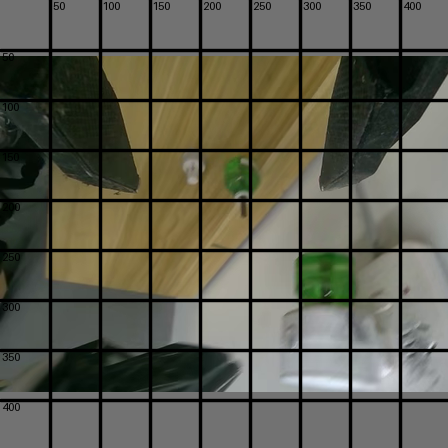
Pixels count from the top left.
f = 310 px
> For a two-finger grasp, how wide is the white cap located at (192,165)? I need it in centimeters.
2.7 cm.
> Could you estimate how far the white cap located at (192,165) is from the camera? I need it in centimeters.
35.9 cm.
